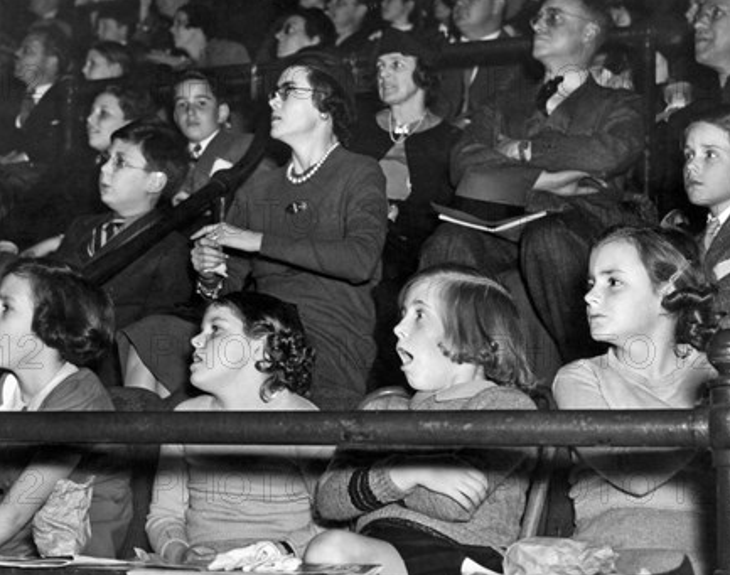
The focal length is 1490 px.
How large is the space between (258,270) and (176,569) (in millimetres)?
1632

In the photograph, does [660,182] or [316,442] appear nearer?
[316,442]

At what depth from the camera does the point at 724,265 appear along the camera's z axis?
12.1 feet

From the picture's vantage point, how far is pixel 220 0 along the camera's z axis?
7435 mm

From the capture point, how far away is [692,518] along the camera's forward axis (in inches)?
112

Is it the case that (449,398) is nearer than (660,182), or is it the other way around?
(449,398)

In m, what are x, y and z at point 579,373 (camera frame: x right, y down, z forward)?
(0.44, 0.18, 3.06)

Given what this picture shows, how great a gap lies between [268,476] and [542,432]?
45.0 inches

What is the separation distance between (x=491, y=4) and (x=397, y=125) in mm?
1201

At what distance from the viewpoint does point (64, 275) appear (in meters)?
3.67

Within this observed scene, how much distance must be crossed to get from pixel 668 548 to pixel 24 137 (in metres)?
4.16

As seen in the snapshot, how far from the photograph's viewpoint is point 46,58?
6.82m

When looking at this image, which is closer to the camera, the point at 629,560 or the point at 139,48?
the point at 629,560

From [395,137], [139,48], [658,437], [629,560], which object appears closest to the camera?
[658,437]

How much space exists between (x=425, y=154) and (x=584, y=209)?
95cm

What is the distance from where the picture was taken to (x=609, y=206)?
401cm

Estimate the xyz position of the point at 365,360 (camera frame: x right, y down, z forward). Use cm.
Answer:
(0, 19, 392)

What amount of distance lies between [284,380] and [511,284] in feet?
2.86

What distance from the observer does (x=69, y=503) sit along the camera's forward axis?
10.3ft

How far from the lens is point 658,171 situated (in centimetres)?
474

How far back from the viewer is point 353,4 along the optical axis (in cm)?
673

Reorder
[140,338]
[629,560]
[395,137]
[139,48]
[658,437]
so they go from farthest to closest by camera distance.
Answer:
[139,48] > [395,137] > [140,338] > [629,560] > [658,437]

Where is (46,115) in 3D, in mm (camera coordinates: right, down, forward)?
(-1324, -715, 6150)
